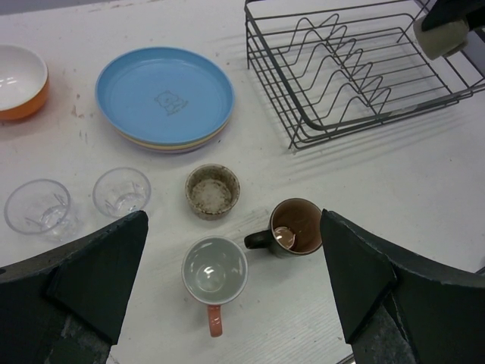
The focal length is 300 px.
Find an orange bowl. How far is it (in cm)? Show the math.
Location: (24, 73)
Edges: (24, 48), (24, 117)
Apparent size = 117 - 48 = 69 px
Physical size ≈ 9.9 cm
Distance from the camera = focal length * physical size / apparent size = 300 * 9.9 / 69 = 43.0 cm
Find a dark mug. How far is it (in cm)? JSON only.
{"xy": [292, 235], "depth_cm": 41.2}
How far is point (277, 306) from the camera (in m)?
0.377
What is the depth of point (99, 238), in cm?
10.6
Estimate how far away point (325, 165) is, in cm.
47.7
